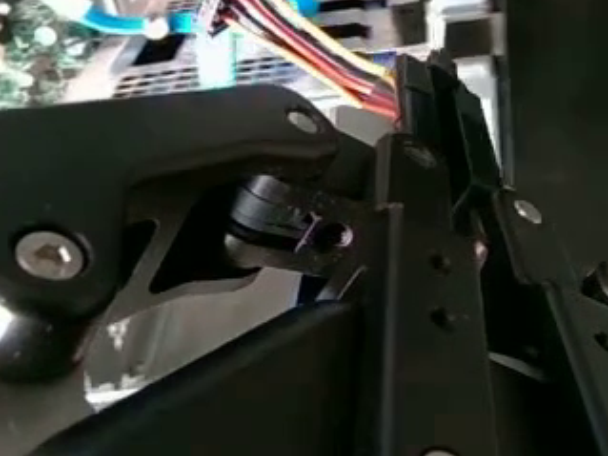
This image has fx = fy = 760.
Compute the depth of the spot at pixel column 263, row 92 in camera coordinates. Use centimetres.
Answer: 11.6 centimeters
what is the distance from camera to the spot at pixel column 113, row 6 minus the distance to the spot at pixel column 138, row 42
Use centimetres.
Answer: 5.6 centimeters
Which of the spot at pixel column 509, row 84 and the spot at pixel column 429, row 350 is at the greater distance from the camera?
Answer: the spot at pixel column 509, row 84
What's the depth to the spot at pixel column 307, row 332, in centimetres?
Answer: 8.4 centimeters
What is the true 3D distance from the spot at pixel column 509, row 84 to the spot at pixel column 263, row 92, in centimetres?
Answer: 7.7 centimeters
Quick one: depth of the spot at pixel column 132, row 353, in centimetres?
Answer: 26.8 centimeters
